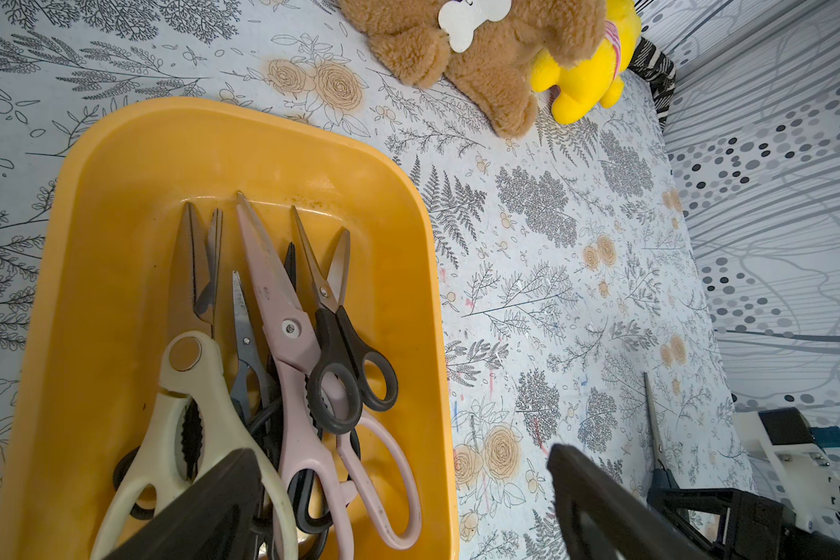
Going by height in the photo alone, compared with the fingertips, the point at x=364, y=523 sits lower.
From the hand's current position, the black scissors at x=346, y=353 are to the left.
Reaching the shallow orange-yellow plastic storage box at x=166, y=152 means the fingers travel 111 mm to the left, 72 mm up and 99 mm forward.
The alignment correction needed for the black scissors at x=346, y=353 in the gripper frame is 30 mm to the left and 31 mm down.
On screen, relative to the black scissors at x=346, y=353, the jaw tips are lower.
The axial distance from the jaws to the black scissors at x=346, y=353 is 86 mm.
